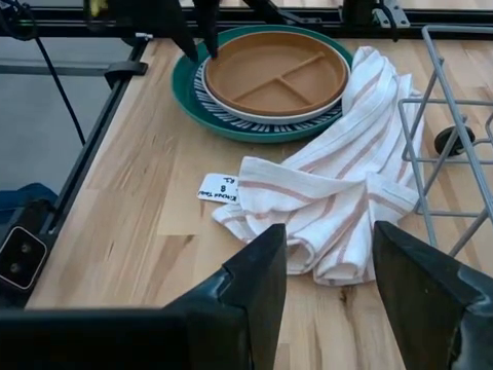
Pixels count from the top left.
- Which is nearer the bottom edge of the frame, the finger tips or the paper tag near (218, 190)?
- The finger tips
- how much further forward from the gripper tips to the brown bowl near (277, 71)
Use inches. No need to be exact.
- About 15 in
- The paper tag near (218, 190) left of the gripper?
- Yes
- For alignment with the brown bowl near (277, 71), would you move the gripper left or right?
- Left
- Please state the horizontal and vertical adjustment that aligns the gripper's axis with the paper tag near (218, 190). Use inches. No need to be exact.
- Left 4 in / down 3 in
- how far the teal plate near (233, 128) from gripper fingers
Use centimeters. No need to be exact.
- About 30 cm
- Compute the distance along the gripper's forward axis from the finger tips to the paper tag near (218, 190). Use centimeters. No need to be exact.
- About 24 cm
